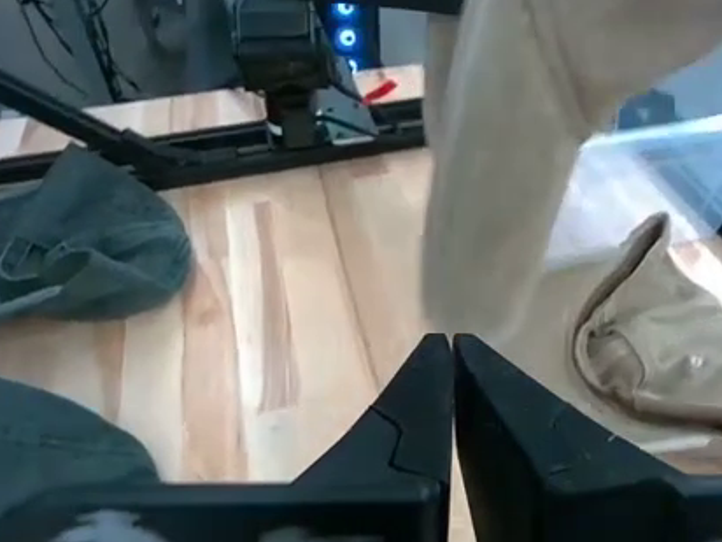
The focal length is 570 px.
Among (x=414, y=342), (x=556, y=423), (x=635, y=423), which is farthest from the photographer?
(x=414, y=342)

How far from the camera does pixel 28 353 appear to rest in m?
0.469

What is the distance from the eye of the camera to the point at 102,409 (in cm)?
43.0

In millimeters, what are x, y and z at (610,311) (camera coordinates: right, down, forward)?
(192, 31, 424)

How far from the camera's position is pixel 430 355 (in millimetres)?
93

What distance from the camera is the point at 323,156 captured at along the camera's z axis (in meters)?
0.614

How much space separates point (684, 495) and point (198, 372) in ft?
1.446

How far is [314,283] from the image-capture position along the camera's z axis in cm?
50.2

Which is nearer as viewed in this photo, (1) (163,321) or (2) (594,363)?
(2) (594,363)

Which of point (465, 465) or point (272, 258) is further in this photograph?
point (272, 258)

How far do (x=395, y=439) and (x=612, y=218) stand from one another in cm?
45.5

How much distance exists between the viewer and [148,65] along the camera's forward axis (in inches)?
92.45

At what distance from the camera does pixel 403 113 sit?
2.138ft

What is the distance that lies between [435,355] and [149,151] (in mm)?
546

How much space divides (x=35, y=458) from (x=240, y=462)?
0.127 m

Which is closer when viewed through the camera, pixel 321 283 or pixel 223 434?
pixel 223 434

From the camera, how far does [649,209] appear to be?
468 mm

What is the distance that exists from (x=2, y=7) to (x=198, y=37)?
1061 mm

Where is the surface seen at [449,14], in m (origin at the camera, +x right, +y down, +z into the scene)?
(0.035, -0.101, 0.222)

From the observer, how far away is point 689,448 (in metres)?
0.338

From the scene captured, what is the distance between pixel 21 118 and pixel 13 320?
0.332 meters

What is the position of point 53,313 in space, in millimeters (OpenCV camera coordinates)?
(-241, 33, 467)

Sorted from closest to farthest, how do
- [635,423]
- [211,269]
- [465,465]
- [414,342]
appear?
[465,465] < [635,423] < [414,342] < [211,269]
